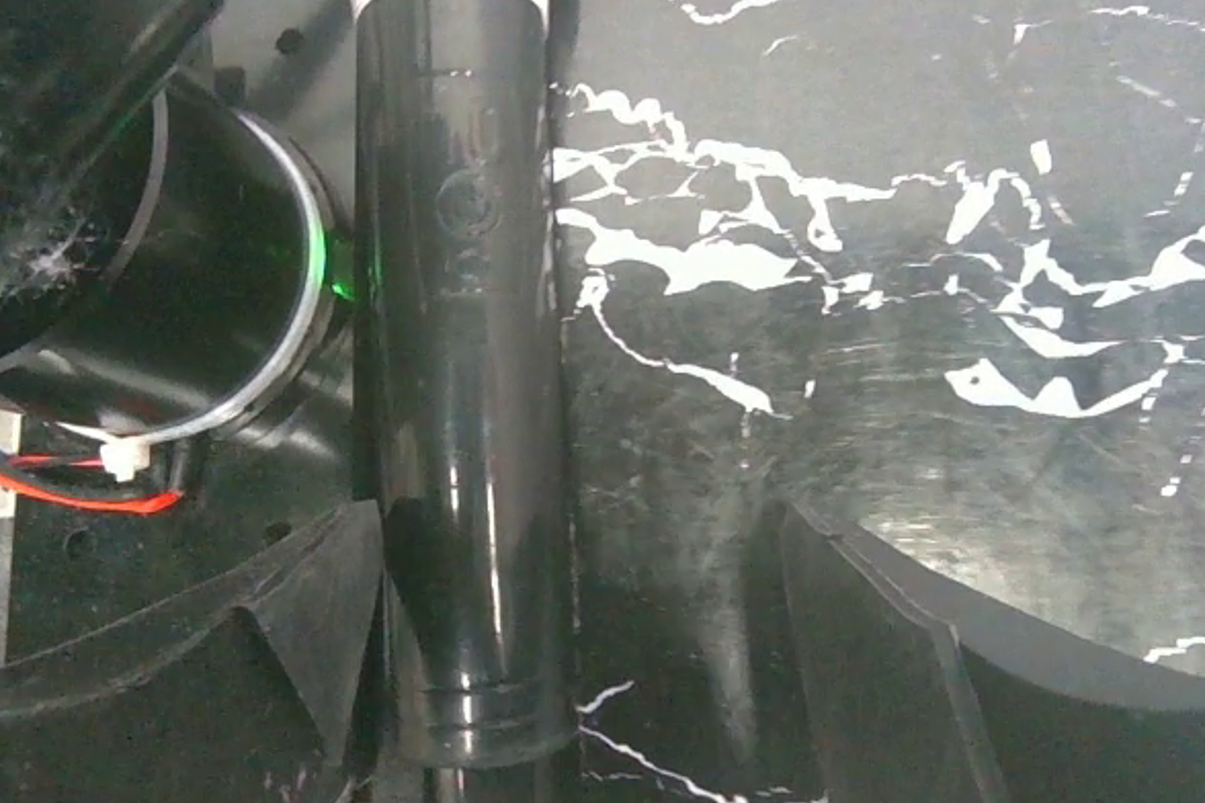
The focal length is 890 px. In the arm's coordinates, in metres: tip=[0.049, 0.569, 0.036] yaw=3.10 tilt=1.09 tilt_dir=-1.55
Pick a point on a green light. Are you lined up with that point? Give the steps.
Green light: at (318, 257)
Spot straight below the gripper: (590, 524)
Offset right in the image ≈ -0.047 m
Offset up in the image ≈ 0.047 m
Image right, in the arm's axes = (cos(yaw), sin(yaw)) = (cos(3.10), sin(3.10)) = (-0.999, 0.042)
Image up, in the arm's axes = (-sin(yaw), cos(yaw)) = (-0.042, -0.999)
Move = offset right × image right + offset up × image up = -0.047 × (-0.999, 0.042) + 0.047 × (-0.042, -0.999) = (0.045, -0.049) m
New position = tip + move = (0.049, 0.569) + (0.045, -0.049) = (0.094, 0.520) m
Distance to move = √(0.045² + (-0.049)²) = 0.067 m
Lined up (within 0.02 m)? 0.067 ≥ 0.02, so no
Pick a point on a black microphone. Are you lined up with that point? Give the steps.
Black microphone: at (466, 375)
Spot straight below the gripper: (590, 524)
Offset right in the image ≈ -0.019 m
Offset up in the image ≈ 0.024 m
Image right, in the arm's axes = (cos(yaw), sin(yaw)) = (cos(3.10), sin(3.10)) = (-0.999, 0.042)
Image up, in the arm's axes = (-sin(yaw), cos(yaw)) = (-0.042, -0.999)
Move = offset right × image right + offset up × image up = -0.019 × (-0.999, 0.042) + 0.024 × (-0.042, -0.999) = (0.018, -0.025) m
New position = tip + move = (0.049, 0.569) + (0.018, -0.025) = (0.067, 0.544) m
Distance to move = √(0.018² + (-0.025)²) = 0.031 m
Lined up (within 0.02 m)? 0.031 ≥ 0.02, so no
